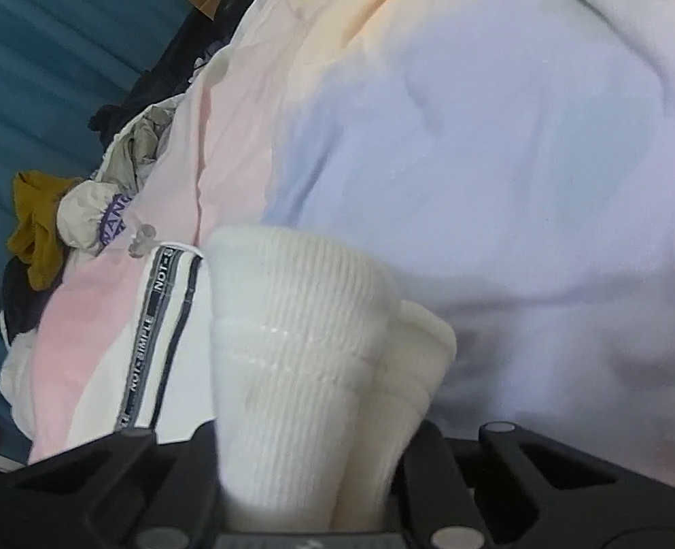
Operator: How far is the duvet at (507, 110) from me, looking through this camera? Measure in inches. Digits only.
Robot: 7.1
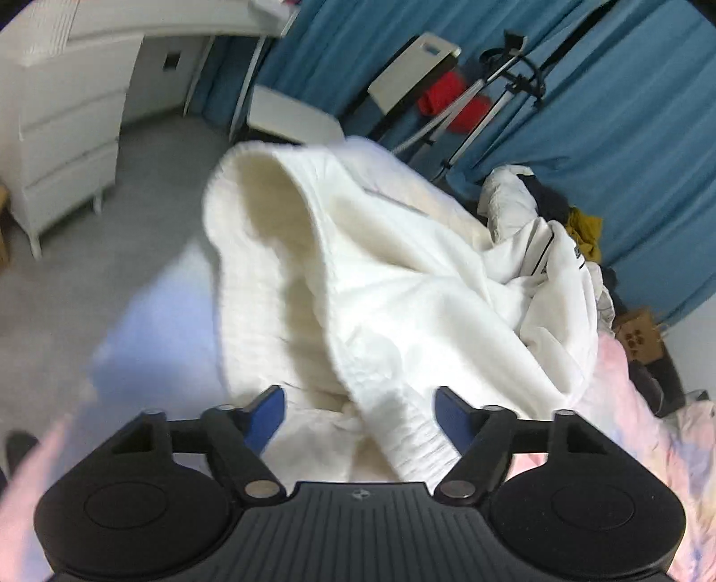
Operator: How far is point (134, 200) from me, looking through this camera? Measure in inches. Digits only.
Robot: 39.9
